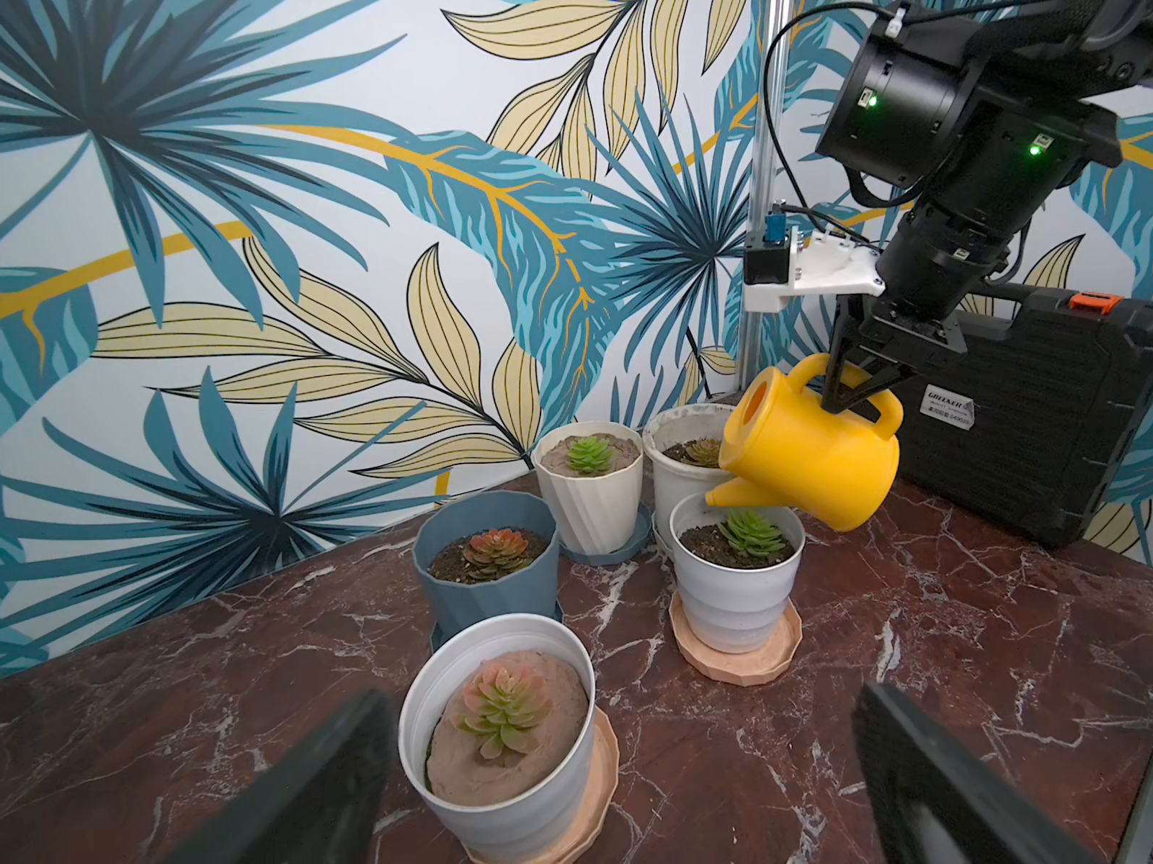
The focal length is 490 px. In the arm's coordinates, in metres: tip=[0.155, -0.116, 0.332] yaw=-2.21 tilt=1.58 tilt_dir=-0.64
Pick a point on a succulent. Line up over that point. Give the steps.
Succulent: pixel (751, 533)
Spot straight below the gripper: below the picture
Offset right in the picture ≈ 0.129 m
Offset up in the picture ≈ 0.324 m
Picture right, in the arm's axes = (cos(yaw), sin(yaw)) = (cos(-2.21), sin(-2.21)) = (-0.597, -0.803)
Picture up, in the arm's axes = (-sin(yaw), cos(yaw)) = (0.803, -0.597)
Move = offset right · picture right + offset up · picture up = 0.129 · (-0.597, -0.803) + 0.324 · (0.803, -0.597) = (0.183, -0.297) m
Target = tip + move = (0.155, -0.116) + (0.183, -0.297) = (0.338, -0.413) m
Distance to move = √(0.183² + (-0.297)²) = 0.349 m
Lined up before moving (within 0.02 m)? 0.349 ≥ 0.02, so no
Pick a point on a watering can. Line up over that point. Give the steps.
Watering can: pixel (809, 456)
Spot straight below the gripper: below the picture
Offset right in the picture ≈ 0.150 m
Offset up in the picture ≈ 0.276 m
Picture right, in the arm's axes = (cos(yaw), sin(yaw)) = (cos(-2.21), sin(-2.21)) = (-0.597, -0.803)
Picture up, in the arm's axes = (-sin(yaw), cos(yaw)) = (0.803, -0.597)
Move = offset right · picture right + offset up · picture up = 0.150 · (-0.597, -0.803) + 0.276 · (0.803, -0.597) = (0.132, -0.285) m
Target = tip + move = (0.155, -0.116) + (0.132, -0.285) = (0.287, -0.401) m
Distance to move = √(0.132² + (-0.285)²) = 0.314 m
Lined up before moving (within 0.02 m)? 0.314 ≥ 0.02, so no
